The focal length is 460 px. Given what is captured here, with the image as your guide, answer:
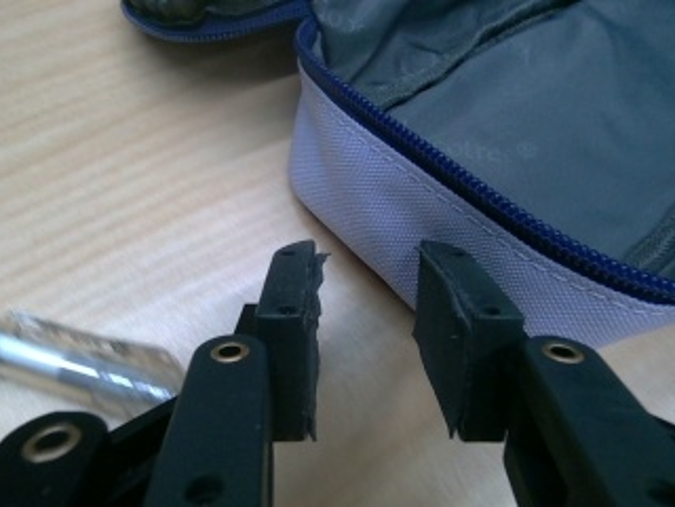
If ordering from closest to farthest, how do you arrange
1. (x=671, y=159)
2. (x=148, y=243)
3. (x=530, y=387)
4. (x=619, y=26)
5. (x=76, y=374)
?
(x=530, y=387)
(x=76, y=374)
(x=148, y=243)
(x=671, y=159)
(x=619, y=26)

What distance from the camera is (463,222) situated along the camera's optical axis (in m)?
0.09

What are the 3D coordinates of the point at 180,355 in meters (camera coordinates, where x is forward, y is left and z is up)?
(0.114, 0.040, -0.026)

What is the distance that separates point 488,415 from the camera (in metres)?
0.08

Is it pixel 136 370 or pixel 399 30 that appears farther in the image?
pixel 399 30

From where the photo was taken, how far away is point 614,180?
148mm

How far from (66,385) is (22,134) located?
0.09 metres

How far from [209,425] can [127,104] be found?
13.7 centimetres

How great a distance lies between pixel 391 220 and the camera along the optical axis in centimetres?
9.6

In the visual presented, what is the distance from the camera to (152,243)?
12.9cm

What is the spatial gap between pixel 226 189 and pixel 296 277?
2.57 inches

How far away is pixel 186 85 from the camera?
0.16 meters

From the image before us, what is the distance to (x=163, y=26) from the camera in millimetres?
149

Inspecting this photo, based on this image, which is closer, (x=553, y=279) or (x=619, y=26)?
(x=553, y=279)

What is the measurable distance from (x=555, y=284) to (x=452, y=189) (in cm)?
2.6

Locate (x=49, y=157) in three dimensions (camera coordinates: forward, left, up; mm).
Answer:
(142, 92, 31)

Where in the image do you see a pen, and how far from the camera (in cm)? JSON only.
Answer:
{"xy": [11, 349], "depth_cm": 10.2}

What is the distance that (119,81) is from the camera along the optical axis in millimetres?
162
